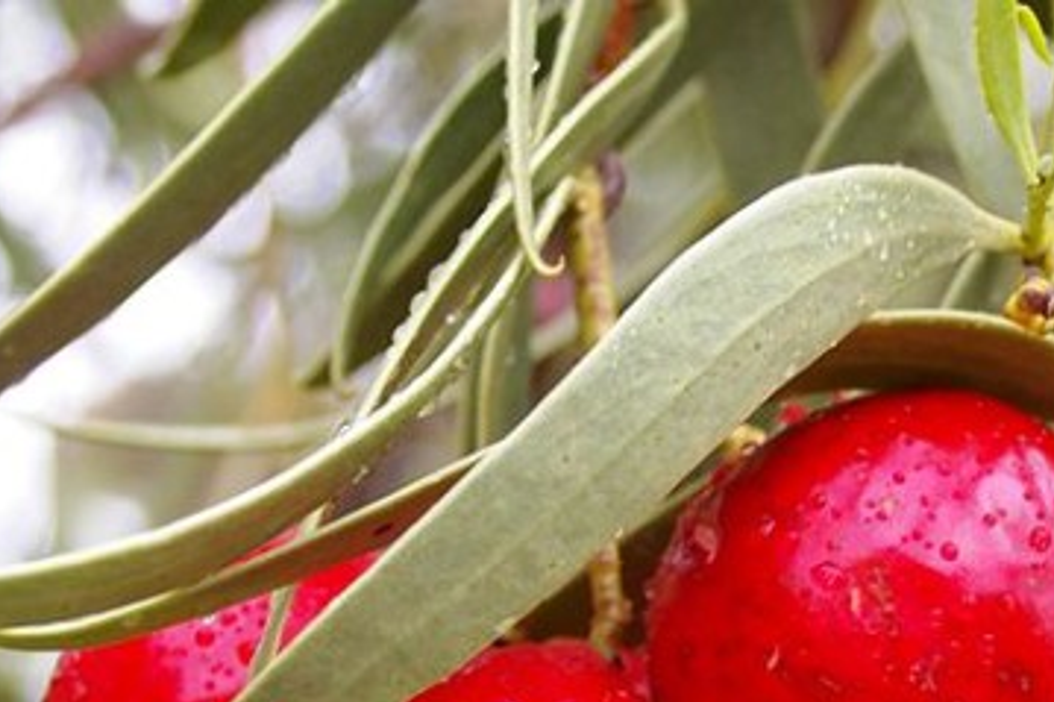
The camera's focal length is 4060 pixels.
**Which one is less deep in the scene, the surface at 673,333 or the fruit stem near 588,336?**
the surface at 673,333

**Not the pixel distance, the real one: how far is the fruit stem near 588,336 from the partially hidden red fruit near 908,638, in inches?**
1.3 inches

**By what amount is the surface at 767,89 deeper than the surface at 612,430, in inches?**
3.2 inches

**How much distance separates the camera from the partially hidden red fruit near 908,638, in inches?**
8.2 inches

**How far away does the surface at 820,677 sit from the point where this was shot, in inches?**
8.3 inches

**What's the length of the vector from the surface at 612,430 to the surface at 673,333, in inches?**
0.2 inches

